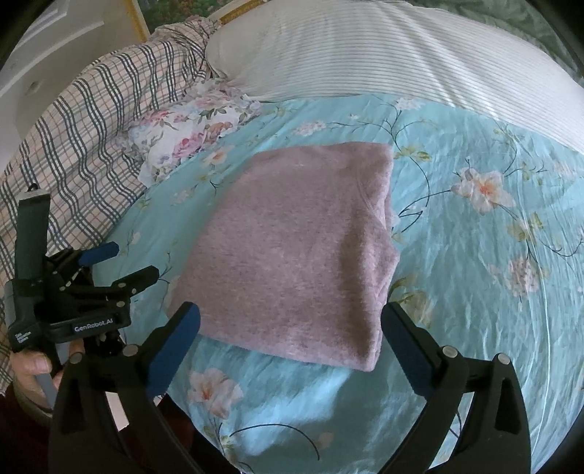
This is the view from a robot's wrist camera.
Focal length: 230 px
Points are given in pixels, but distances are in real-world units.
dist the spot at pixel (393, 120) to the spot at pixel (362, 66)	18.8 centimetres
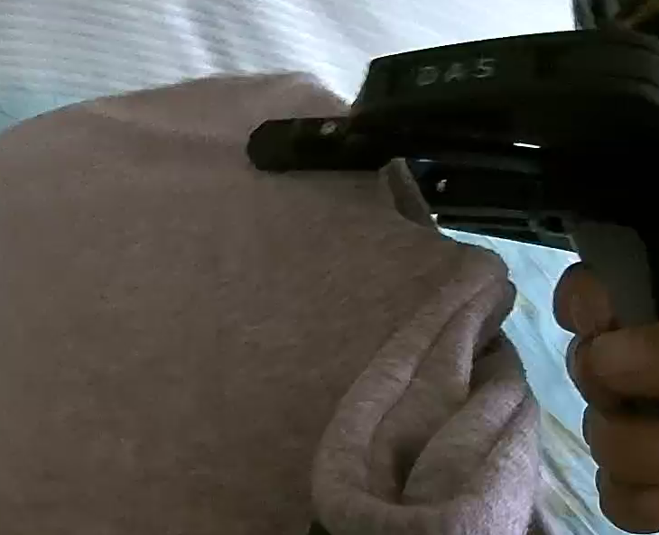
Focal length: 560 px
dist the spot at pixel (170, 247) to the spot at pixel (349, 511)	11.1 centimetres
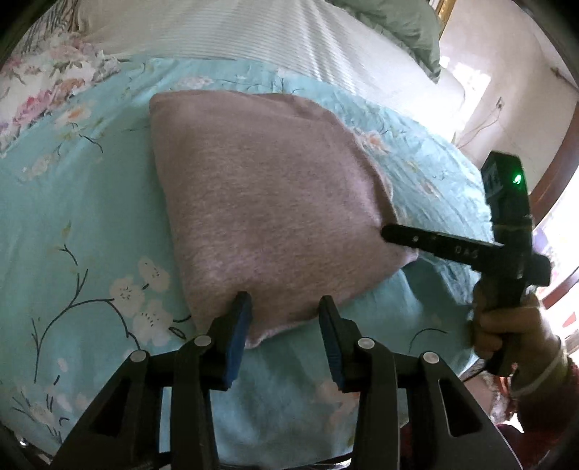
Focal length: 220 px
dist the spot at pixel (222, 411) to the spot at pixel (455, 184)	57.6 centimetres
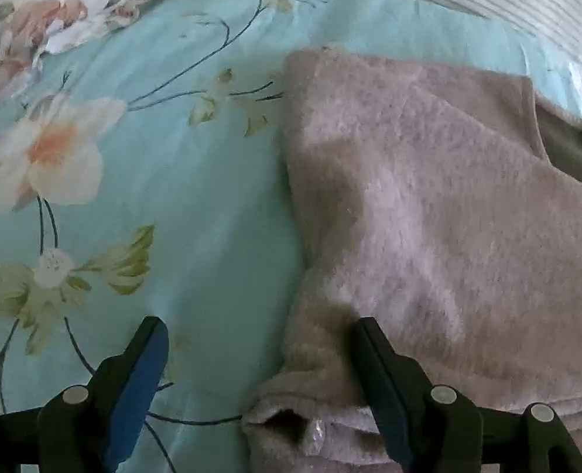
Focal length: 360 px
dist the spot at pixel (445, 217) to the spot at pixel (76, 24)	30.6 centimetres
